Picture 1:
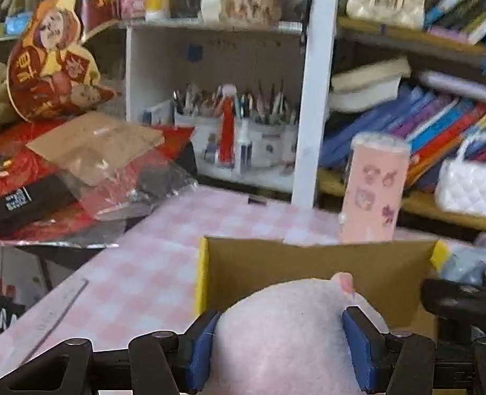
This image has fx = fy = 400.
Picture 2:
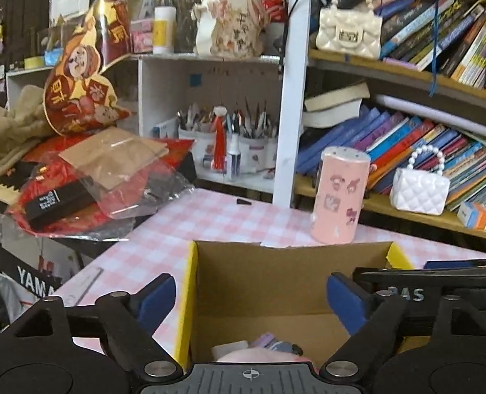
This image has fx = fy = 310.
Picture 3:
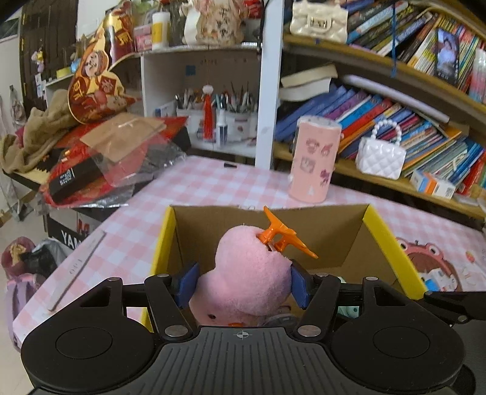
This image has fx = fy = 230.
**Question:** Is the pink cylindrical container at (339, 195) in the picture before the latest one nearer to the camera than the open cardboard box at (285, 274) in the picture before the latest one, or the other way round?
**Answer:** the open cardboard box

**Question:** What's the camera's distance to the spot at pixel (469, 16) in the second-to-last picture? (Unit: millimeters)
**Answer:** 425 millimeters

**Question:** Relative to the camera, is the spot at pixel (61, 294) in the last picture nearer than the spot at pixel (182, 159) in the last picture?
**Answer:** yes

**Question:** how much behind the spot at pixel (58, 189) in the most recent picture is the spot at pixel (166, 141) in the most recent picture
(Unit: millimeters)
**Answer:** 130 millimeters

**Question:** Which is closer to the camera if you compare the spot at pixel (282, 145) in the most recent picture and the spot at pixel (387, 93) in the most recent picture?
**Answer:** the spot at pixel (387, 93) in the most recent picture

